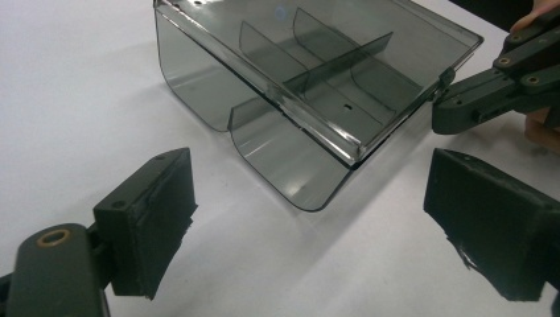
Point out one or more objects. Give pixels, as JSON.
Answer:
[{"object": "closed lid", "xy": [369, 40]}]

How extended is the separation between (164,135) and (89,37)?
94 millimetres

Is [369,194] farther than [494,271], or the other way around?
[369,194]

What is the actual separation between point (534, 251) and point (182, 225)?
0.091 meters

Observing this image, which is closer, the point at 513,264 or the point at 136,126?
the point at 513,264

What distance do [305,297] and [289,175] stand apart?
0.052 m

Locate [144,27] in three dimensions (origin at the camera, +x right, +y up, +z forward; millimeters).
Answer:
(-96, 93, 202)

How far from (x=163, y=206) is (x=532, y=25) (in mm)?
222

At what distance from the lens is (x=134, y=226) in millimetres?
63

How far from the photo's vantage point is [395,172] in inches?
6.95

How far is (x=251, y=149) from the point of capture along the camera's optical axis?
14.4 cm

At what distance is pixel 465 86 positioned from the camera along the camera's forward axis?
0.163 metres

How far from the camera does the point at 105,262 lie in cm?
6.1

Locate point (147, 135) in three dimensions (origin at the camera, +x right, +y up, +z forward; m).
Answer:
(-0.068, 0.012, 0.146)

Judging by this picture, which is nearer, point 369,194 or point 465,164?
point 465,164

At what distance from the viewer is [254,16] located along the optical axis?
19.3 cm

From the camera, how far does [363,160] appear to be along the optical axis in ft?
0.356

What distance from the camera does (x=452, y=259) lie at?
0.147 m
